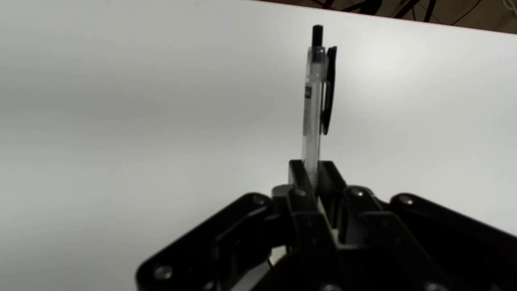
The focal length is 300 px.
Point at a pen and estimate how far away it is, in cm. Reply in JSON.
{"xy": [312, 105], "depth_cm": 16.6}
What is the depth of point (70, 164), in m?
0.348
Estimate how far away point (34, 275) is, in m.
0.329
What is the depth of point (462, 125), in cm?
41.9
